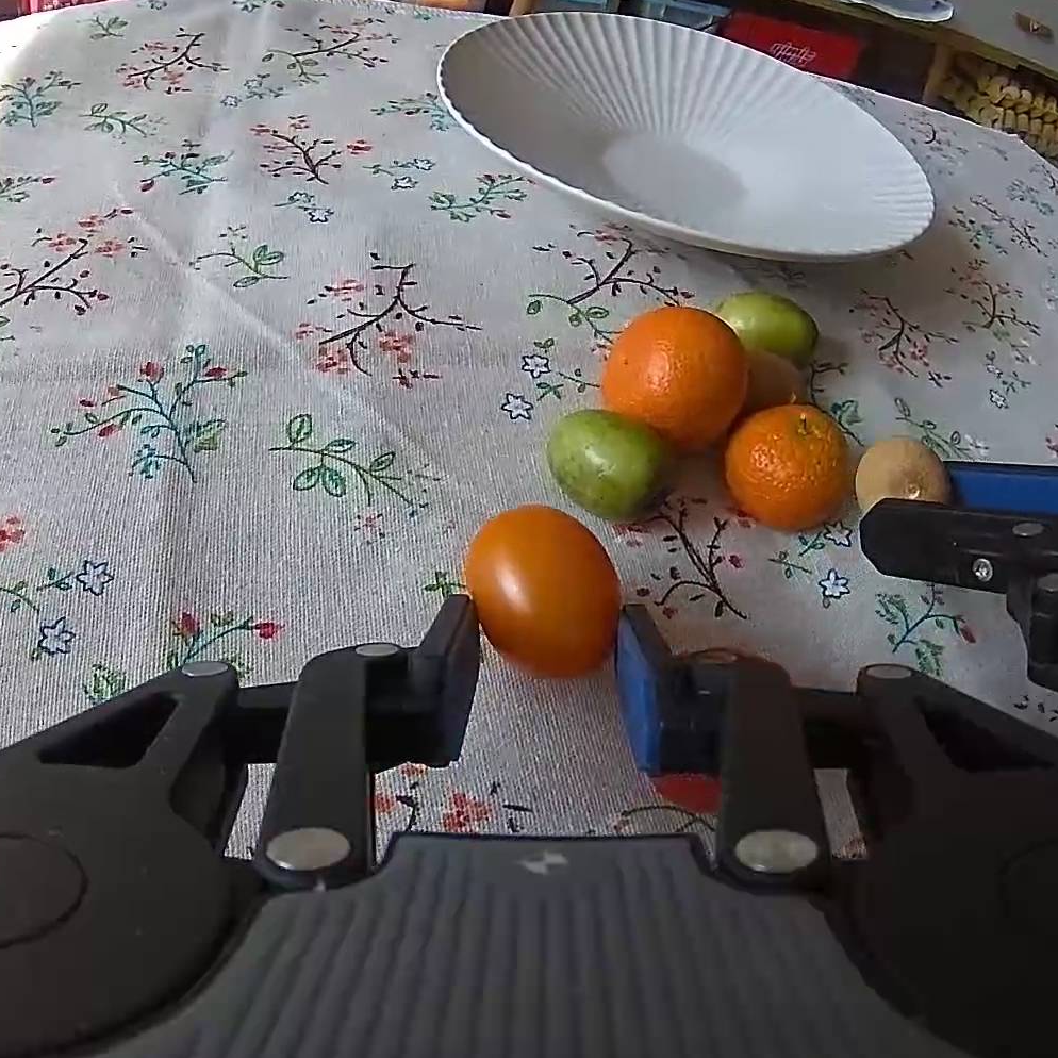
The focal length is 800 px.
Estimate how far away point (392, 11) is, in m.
0.402
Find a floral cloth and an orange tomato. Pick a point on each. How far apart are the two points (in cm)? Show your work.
Floral cloth: pixel (144, 304), depth ≈ 22.5 cm
Orange tomato: pixel (541, 589), depth ≈ 14.4 cm
Gap in the image plane ≈ 14.3 cm
Depth gap = 22.5 − 14.4 = 8.1 cm
Straight-line distance = √(gap in the image plane² + depth gap²) = √(14.3² + 8.1²) = 16.4 cm
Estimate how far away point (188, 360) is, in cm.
21.2
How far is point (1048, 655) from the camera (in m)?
0.103
